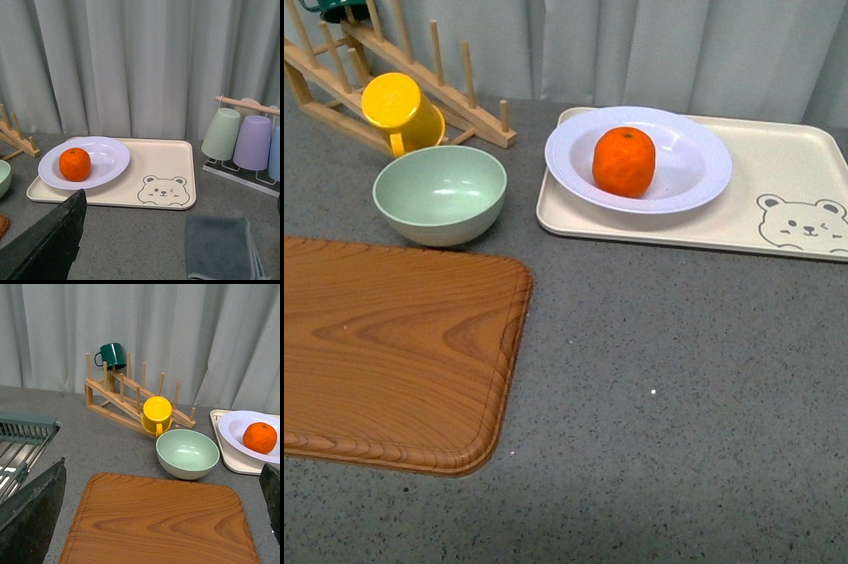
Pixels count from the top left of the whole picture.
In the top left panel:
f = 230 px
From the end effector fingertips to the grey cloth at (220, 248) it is 35.1 centimeters.
